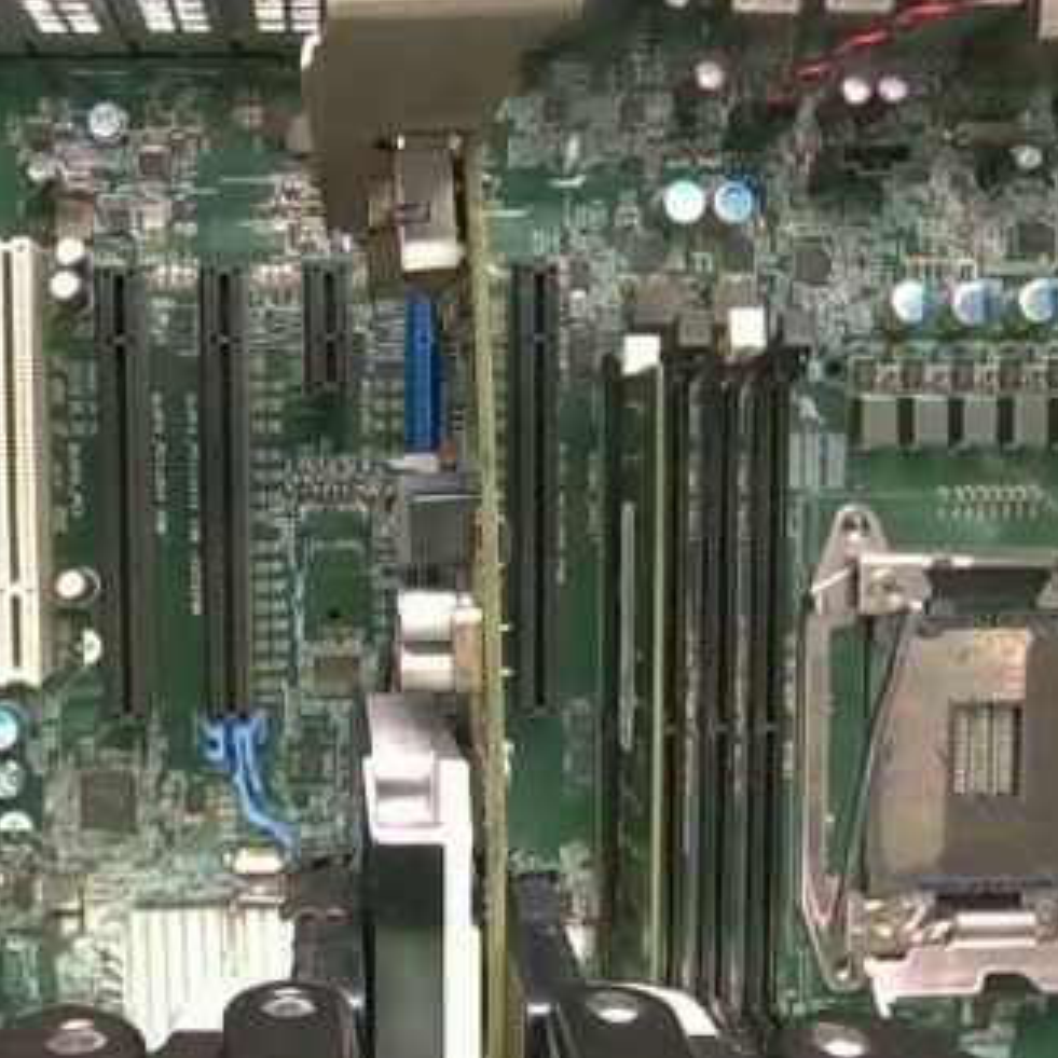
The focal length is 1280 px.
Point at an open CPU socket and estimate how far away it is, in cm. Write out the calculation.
Pixel: (988, 755)
Opposite edges: (981, 551), (981, 985)
Span in pixels = 985 - 551 = 434 px
Real span ≈ 8.8 cm
Depth = focal length * real span / span in pixels = 1280 * 8.8 / 434 = 26.0 cm
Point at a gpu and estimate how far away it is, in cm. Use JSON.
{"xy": [422, 917], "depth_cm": 13.3}
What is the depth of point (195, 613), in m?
0.258
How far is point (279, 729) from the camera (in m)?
0.260
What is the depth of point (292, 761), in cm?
26.1
